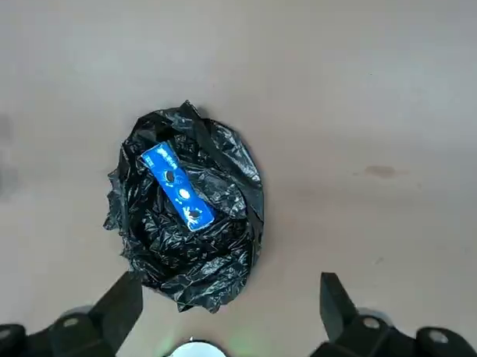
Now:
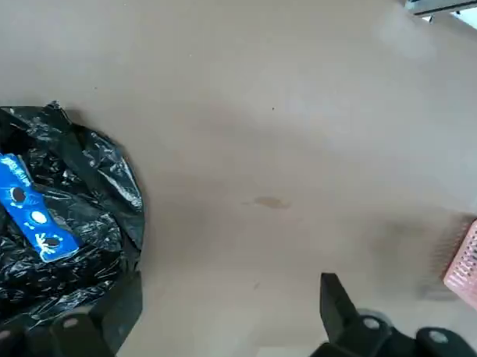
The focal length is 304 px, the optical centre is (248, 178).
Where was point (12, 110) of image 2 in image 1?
[161, 112]
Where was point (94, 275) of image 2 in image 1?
[227, 247]
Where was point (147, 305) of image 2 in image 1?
[274, 278]
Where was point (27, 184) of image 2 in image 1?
[175, 167]
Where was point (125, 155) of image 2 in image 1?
[242, 140]
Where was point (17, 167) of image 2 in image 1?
[167, 155]
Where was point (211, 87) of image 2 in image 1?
[308, 67]
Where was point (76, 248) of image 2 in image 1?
[212, 219]
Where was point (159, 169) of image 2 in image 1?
[271, 149]
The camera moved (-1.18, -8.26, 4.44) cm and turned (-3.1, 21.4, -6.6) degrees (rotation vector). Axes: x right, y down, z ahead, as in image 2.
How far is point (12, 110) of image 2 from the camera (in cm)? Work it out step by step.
Match in image 1: (161, 112)
Lens distortion: small
With the camera's turn undone = (161, 112) rotated by (3.1, -21.4, 6.6) degrees = (25, 60)
Shift in y = 60 − 110 = -50 px
Pixels from centre = 60 − 178 = -118 px
Depth = (focal length × move down − pixels from centre × move ahead) ÷ shift = (304 × (-8.26) − (-118) × 4.44) ÷ (-50) = (-2511.04 − (-523.92)) ÷ (-50) = -1987.12 ÷ (-50) = 39.7 cm
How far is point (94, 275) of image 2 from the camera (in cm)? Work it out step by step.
Match in image 1: (227, 247)
Lens distortion: small
With the camera's turn undone = (227, 247) rotated by (3.1, -21.4, 6.6) degrees = (97, 226)
Shift in y = 226 − 275 = -49 px
Pixels from centre = 226 − 178 = 48 px
Depth = (focal length × move down − pixels from centre × move ahead) ÷ shift = (304 × (-8.26) − 48 × 4.44) ÷ (-49) = (-2511.04 − 213.12) ÷ (-49) = -2724.16 ÷ (-49) = 55.6 cm
